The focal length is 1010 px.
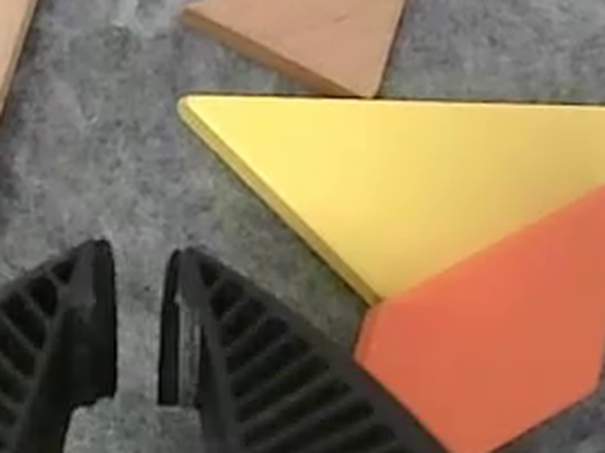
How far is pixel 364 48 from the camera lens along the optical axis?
0.169 metres

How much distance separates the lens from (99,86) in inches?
6.49

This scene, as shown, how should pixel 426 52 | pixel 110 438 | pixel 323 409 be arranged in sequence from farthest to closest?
1. pixel 426 52
2. pixel 110 438
3. pixel 323 409

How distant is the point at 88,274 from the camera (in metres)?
0.117

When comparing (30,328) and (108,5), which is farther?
(108,5)

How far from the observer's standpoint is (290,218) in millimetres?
165

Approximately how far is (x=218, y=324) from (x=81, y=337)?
0.61 inches

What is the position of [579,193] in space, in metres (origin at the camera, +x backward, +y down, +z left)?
(-0.172, -0.006, -0.045)

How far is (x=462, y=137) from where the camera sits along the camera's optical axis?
0.557 ft

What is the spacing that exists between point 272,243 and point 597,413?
59 mm

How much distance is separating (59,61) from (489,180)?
7.4cm

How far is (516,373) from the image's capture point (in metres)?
0.157

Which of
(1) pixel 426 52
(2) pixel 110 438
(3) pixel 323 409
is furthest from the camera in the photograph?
(1) pixel 426 52

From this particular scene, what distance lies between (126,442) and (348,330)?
0.039m

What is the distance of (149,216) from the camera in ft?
0.534

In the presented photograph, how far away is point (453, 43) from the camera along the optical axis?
18.3 centimetres

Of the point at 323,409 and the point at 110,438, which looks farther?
the point at 110,438

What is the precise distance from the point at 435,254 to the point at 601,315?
0.084 feet

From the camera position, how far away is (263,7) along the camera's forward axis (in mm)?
164

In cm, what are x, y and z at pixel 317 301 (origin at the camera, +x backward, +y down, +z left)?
(-16.7, 1.2, -0.2)

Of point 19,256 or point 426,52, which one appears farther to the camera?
point 426,52

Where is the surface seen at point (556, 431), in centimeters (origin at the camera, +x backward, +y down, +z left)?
(-17.2, 3.2, -4.0)

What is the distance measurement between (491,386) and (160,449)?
0.050m
